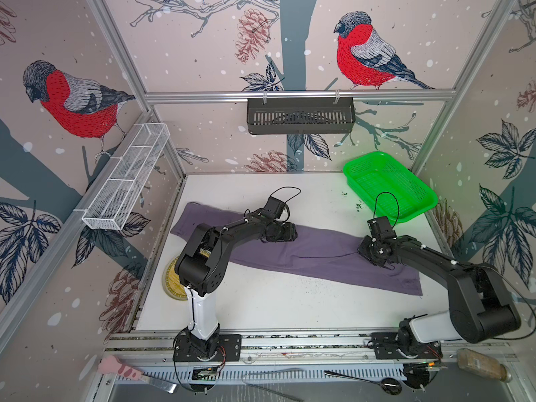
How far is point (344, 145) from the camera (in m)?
1.188
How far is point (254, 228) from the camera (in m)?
0.668
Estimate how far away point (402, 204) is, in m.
1.108
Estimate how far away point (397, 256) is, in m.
0.652
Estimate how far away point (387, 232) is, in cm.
73.7
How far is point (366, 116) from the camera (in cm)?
105.8
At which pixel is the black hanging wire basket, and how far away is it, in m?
(301, 115), 1.089 m
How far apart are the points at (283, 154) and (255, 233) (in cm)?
63.4
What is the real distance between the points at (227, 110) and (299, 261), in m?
0.699
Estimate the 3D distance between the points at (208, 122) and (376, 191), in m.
0.841
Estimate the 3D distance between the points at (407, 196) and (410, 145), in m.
0.253
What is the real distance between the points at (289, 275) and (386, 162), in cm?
72.7
